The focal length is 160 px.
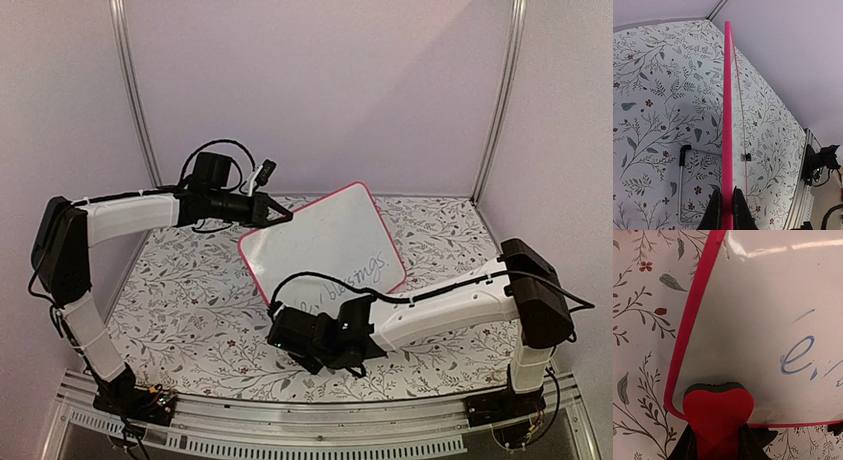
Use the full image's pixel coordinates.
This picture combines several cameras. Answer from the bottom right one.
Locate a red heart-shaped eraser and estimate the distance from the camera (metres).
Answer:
(718, 414), 0.079 metres

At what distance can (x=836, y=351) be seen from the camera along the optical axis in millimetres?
96

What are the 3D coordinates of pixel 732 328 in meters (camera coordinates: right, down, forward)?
(0.002, -0.008, 0.075)

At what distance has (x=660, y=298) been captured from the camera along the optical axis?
140mm

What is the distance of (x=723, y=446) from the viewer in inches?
3.13

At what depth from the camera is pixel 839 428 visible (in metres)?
0.180

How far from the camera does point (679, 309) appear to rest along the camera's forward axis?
0.479 feet

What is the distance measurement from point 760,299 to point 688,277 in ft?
0.372

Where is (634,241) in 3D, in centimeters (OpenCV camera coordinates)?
(-10.3, -11.7, 13.6)

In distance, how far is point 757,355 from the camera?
0.283 feet

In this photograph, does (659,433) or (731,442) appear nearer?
(731,442)

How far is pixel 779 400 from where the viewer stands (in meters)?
0.116

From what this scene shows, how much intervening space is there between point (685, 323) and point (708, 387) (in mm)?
37

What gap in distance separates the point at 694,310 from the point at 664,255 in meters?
0.127

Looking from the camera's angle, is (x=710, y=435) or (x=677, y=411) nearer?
(x=710, y=435)

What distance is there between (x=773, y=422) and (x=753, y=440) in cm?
7.7

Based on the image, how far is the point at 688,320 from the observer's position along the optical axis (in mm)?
69

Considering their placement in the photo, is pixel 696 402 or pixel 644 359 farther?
pixel 644 359
